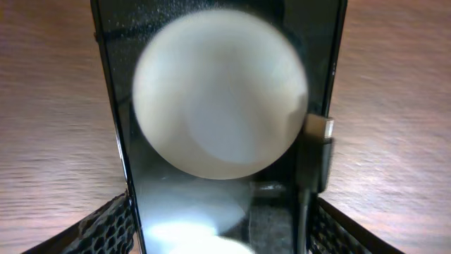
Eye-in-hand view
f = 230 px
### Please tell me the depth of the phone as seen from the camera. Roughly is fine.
9cm

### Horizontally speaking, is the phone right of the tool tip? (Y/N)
N

